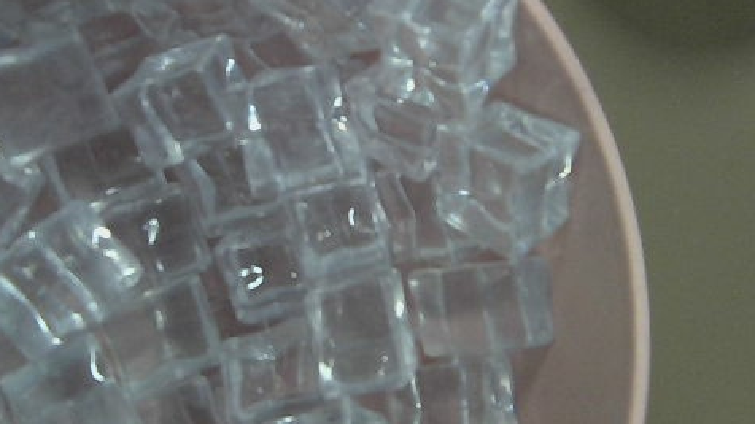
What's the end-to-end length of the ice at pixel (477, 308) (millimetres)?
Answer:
Roughly 29 millimetres.
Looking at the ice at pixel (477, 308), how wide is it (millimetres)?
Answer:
I'd say 21 millimetres.
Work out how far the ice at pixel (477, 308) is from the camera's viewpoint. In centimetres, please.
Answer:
Approximately 16.6 centimetres.
